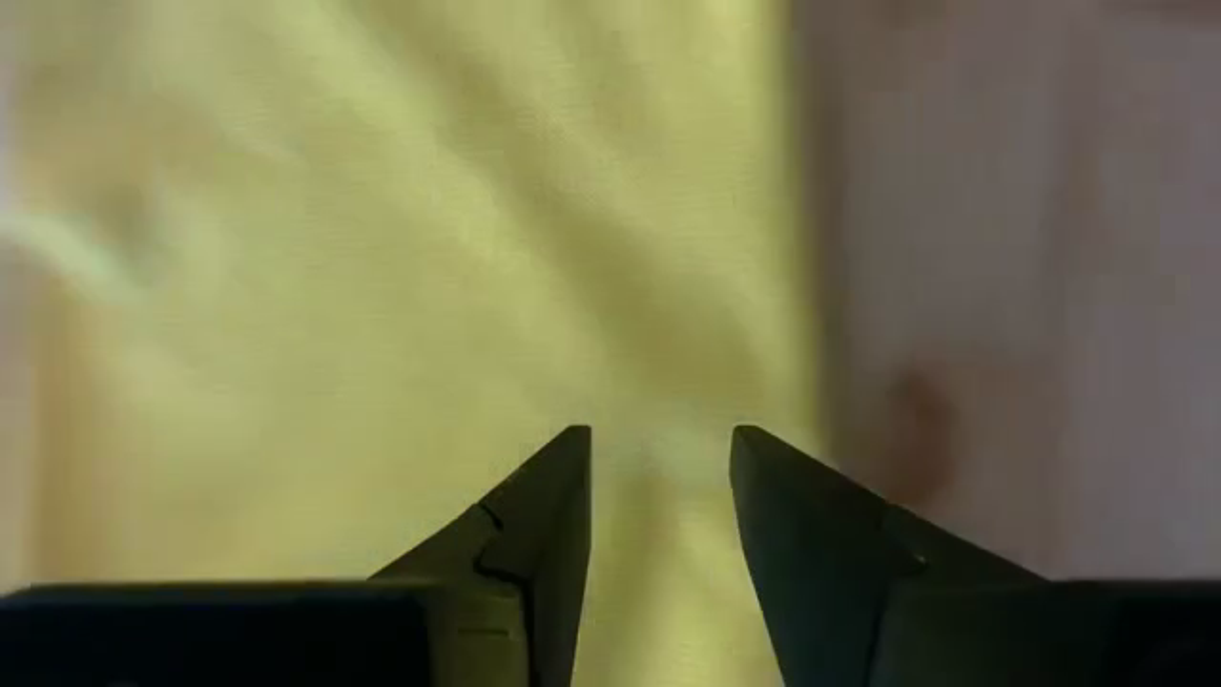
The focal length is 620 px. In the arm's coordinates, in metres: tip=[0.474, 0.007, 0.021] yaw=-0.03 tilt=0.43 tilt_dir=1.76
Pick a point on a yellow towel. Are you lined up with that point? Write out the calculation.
Yellow towel: at (405, 222)
Going straight down, the gripper lands at: (673, 443)
Gap right in the image ≈ -0.062 m
Gap up in the image ≈ 0.050 m
Image right, in the arm's axes = (cos(yaw), sin(yaw)) = (cos(-0.03), sin(-0.03)) = (1.000, -0.030)
Image up, in the arm's axes = (-sin(yaw), cos(yaw)) = (0.030, 1.000)
Move = gap right · image right + gap up · image up = -0.062 · (1.000, -0.030) + 0.050 · (0.030, 1.000) = (-0.060, 0.052) m
Goal = tip + move = (0.474, 0.007) + (-0.060, 0.052) = (0.414, 0.059) m
Distance to move = √((-0.060)² + 0.052²) = 0.079 m
Lined up (within 0.02 m)? 0.079 ≥ 0.02, so no
